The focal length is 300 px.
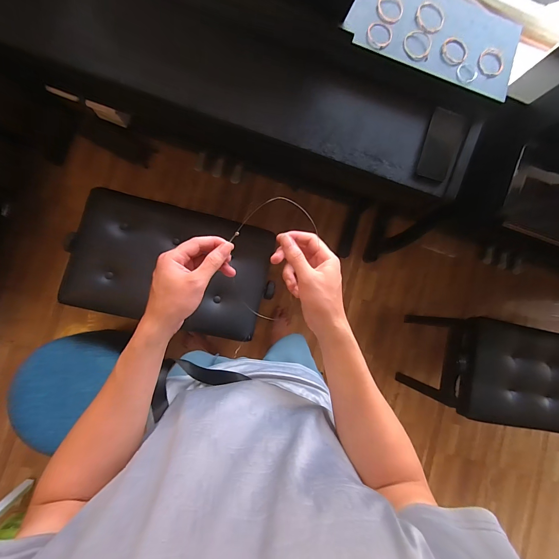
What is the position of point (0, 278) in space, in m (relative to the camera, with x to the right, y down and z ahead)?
(-1.285, -0.004, 1.393)

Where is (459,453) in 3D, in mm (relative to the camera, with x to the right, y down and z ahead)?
(961, 928, 1615)

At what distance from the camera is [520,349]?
1.183m

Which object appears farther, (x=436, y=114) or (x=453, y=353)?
(x=453, y=353)

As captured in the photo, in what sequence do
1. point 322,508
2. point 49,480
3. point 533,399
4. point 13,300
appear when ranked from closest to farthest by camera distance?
1. point 322,508
2. point 49,480
3. point 533,399
4. point 13,300

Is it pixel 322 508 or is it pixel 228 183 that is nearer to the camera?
pixel 322 508

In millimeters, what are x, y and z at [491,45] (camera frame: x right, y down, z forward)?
(491, -542, 699)

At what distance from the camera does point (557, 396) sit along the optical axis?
1.142m

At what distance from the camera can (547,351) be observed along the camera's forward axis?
1.154 meters

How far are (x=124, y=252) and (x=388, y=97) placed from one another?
81.5cm

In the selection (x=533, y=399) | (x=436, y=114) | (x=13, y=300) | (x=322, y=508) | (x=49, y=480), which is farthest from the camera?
(x=13, y=300)

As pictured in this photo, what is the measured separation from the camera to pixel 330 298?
37.0 centimetres

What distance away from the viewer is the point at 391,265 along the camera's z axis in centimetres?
158.3

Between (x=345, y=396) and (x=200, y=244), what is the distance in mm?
267

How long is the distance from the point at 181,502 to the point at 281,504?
7.7 centimetres

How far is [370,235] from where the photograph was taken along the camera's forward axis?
5.184ft

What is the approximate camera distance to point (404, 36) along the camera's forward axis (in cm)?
67.3

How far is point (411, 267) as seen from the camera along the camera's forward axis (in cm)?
159.2

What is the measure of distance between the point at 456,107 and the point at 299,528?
863 mm

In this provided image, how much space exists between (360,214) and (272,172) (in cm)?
50.2

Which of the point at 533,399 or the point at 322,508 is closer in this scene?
the point at 322,508

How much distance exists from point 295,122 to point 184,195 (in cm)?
98.8

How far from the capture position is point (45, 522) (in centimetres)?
30.9
